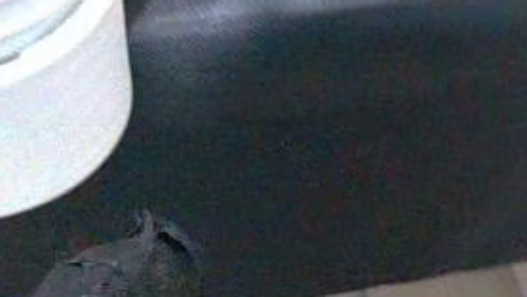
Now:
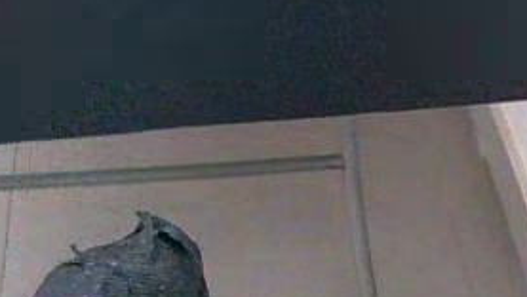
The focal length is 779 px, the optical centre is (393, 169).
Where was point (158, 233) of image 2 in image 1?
on the gripper
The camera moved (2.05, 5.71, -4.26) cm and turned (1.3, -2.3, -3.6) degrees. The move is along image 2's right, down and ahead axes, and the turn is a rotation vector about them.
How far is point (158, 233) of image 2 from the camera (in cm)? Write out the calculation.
Same point in image 1: it moves with the camera, so can't triangulate
Depth ≈ 9.7 cm
